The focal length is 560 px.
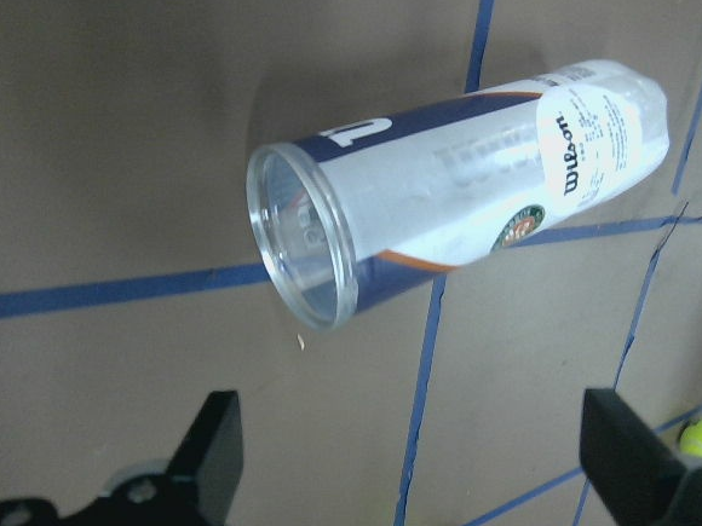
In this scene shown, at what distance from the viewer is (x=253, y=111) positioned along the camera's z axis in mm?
260

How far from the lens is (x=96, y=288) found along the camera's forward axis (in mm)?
247

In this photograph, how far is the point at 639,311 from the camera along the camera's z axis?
46.9 centimetres

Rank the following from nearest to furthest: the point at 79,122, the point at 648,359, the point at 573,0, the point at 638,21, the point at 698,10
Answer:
the point at 79,122, the point at 573,0, the point at 638,21, the point at 698,10, the point at 648,359

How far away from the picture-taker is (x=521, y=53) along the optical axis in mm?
332

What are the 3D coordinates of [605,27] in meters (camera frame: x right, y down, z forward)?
(0.166, -0.154, 0.362)

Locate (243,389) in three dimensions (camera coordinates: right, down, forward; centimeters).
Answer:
(-5.7, 6.8, 29.9)

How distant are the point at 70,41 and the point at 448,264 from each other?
17.3 centimetres

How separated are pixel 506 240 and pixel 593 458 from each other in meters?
0.137

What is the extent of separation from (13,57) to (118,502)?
18.4 centimetres

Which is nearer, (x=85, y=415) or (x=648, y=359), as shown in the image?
(x=85, y=415)

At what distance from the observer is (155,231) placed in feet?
0.830

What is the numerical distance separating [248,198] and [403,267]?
0.277 ft

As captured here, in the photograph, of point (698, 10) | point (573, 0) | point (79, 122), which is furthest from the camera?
point (698, 10)

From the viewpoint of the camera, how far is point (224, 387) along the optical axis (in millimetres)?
293

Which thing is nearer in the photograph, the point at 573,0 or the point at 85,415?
the point at 85,415

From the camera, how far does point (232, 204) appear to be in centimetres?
26.8

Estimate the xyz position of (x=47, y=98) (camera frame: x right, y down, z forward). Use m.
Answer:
(-0.116, -0.063, 0.218)

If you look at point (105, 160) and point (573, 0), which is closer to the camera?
point (105, 160)

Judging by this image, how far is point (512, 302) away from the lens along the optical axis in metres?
0.385

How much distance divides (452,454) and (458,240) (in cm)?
21.6

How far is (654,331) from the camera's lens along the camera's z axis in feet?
1.603

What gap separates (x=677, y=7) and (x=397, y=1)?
242 mm
